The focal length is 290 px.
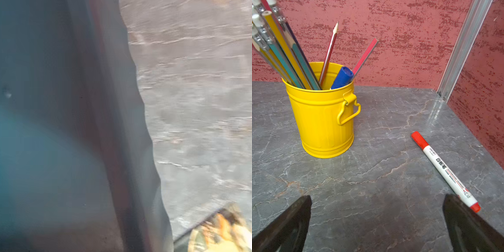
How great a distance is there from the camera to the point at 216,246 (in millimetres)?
272

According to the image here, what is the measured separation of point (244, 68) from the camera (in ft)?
0.904

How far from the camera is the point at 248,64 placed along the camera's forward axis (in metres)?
0.275

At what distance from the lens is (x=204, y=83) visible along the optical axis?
275 millimetres

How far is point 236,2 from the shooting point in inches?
10.86

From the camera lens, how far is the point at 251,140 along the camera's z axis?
0.275 meters

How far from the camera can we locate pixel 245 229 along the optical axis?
27.3 cm

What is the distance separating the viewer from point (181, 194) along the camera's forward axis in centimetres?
27.4
